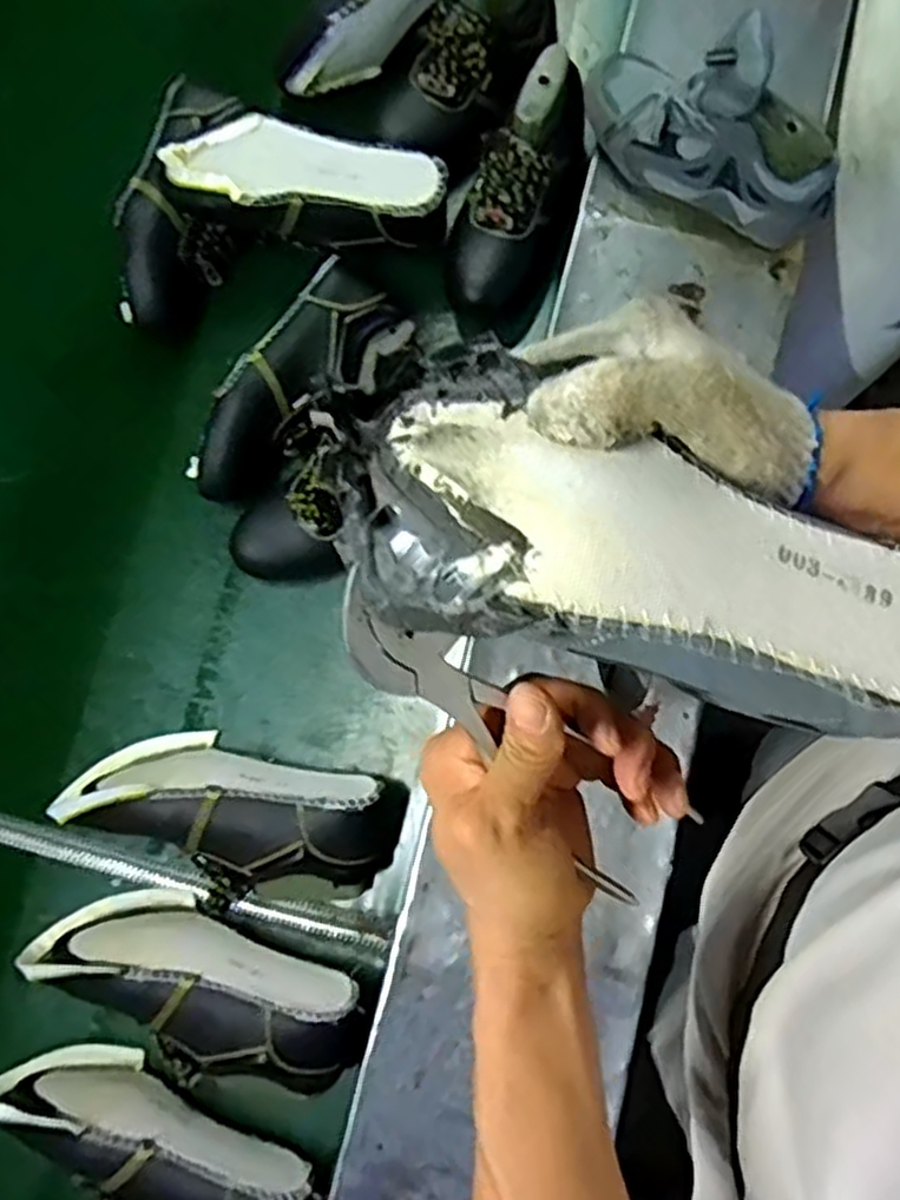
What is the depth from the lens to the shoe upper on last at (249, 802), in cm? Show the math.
Edge pixels: (74, 777), (390, 864)
True size across the line of sight: about 30.3 cm
Size in the image = sqrt((390 - 74)^2 + (864 - 777)^2) = 328 px
Focal length: about 860 px
Distance from the camera = focal length * true size / size in the image = 860 * 30.3 / 328 = 79.4 cm
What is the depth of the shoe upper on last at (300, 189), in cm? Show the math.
Edge pixels: (154, 156), (441, 227)
True size across the line of sight: about 29.1 cm
Size in the image = sqrt((441 - 154)^2 + (227 - 156)^2) = 296 px
Distance from the camera = focal length * true size / size in the image = 860 * 29.1 / 296 = 84.5 cm
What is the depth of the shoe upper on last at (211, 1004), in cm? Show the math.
Edge pixels: (65, 916), (351, 1065)
True size across the line of sight: about 28.9 cm
Size in the image = sqrt((351 - 65)^2 + (1065 - 916)^2) = 322 px
Distance from the camera = focal length * true size / size in the image = 860 * 28.9 / 322 = 77.2 cm
